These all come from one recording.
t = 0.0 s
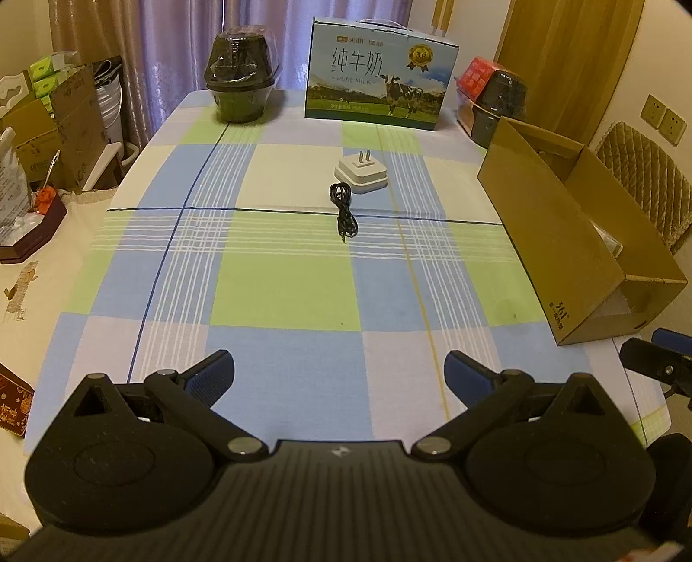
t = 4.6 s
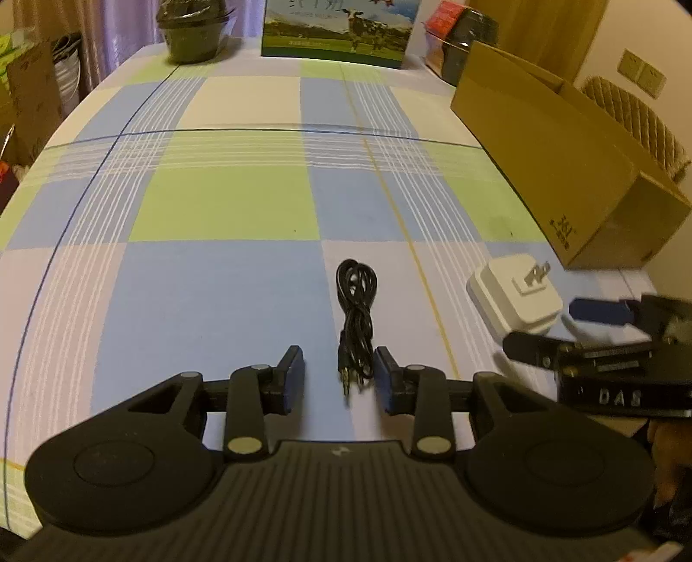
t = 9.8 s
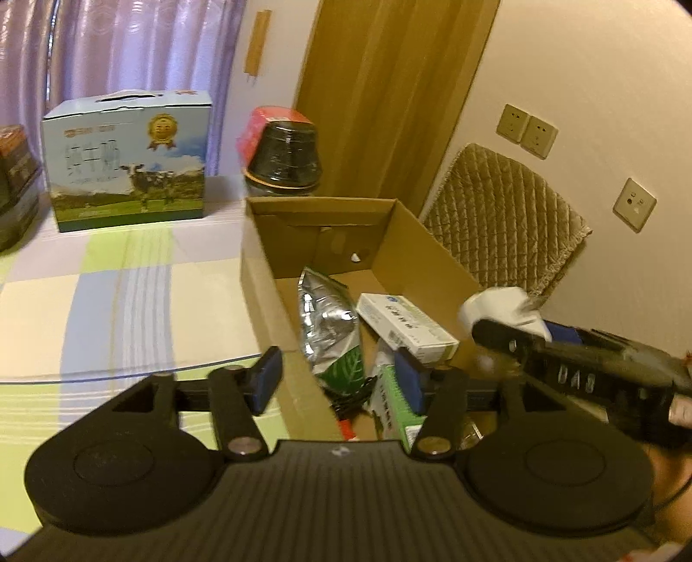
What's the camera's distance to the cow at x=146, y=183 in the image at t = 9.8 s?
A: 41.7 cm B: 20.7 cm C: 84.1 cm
A
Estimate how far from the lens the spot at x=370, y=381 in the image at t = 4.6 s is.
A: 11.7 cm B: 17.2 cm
B
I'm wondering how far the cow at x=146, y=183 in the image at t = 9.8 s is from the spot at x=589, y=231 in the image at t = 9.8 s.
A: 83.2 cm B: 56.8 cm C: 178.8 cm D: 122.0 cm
A
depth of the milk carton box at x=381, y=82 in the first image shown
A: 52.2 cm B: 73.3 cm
A
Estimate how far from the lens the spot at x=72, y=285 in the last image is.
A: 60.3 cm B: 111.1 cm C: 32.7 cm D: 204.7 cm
C
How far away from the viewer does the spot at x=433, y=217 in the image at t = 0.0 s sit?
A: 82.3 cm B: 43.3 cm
B
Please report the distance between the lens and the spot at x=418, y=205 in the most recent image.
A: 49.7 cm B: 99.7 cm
B
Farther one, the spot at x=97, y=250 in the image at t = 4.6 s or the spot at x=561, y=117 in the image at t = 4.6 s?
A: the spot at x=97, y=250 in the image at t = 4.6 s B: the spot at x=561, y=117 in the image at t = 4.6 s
B
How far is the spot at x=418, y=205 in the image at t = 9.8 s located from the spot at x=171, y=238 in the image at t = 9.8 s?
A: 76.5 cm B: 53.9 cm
A
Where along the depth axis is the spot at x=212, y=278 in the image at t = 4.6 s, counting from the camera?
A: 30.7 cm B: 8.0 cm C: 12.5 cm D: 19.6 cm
D
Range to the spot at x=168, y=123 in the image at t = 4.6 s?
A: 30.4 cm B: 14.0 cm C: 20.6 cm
A
